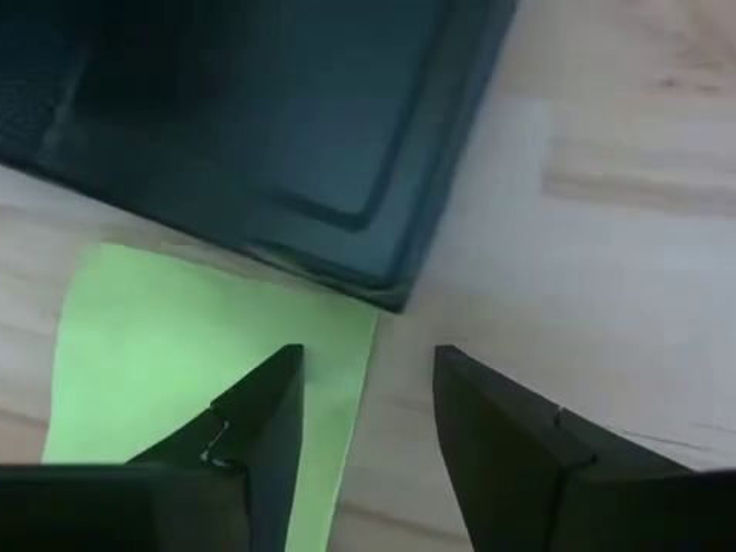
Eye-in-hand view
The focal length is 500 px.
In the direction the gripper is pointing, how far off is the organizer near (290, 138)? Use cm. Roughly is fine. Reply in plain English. The organizer near (290, 138) lies ahead of the gripper tips, along the gripper axis, by 1 cm.
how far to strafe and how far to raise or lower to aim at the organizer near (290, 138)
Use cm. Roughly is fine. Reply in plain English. The planar move that aligns the end effector with the organizer near (290, 138) is 2 cm to the left and 5 cm up.
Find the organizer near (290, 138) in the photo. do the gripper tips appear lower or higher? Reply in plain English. The gripper tips are lower in the photo.
